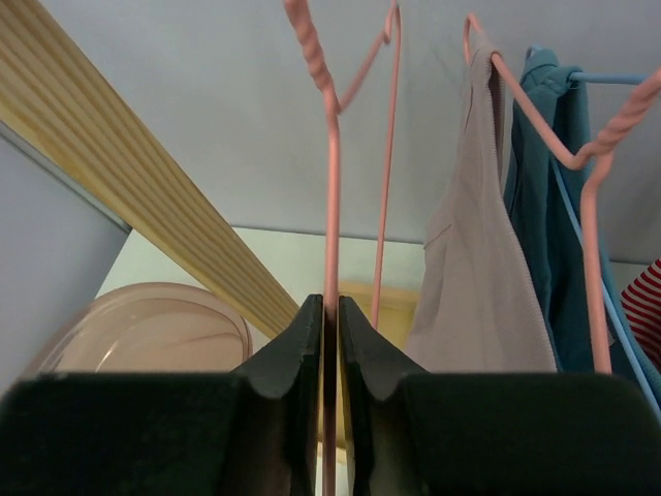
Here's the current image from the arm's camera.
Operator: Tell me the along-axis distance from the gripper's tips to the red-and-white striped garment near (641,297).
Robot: 112 millimetres.
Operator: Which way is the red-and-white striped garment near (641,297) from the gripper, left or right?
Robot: Right.
